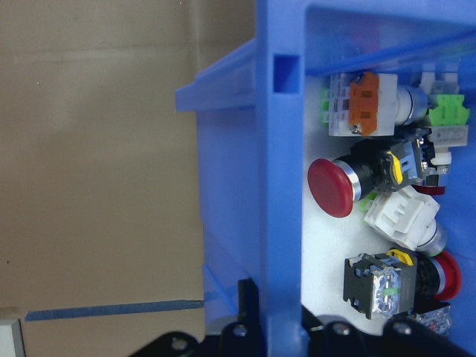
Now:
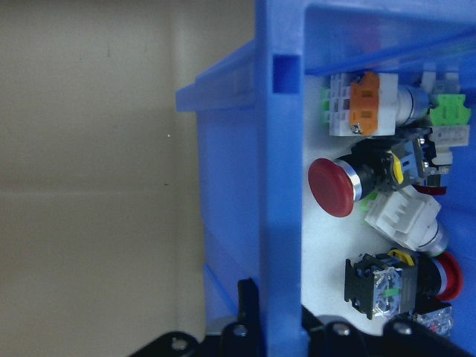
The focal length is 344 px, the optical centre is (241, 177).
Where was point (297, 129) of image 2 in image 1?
moved
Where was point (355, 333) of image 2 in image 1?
on the gripper
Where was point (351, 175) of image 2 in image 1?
moved
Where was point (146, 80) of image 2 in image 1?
out of view
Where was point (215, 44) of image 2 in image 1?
out of view
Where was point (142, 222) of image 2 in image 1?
[166, 83]
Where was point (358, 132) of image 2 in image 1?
moved
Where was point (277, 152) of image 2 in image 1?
moved
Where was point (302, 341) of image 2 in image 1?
on the gripper
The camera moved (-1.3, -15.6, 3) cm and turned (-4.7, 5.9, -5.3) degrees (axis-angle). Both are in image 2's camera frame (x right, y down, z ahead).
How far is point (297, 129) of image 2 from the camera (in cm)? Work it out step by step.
In image 1: it moved, so can't triangulate
Depth by eye: about 9.9 cm
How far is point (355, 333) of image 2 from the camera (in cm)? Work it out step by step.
In image 1: it moves with the camera, so can't triangulate
Depth by eye: about 10.9 cm
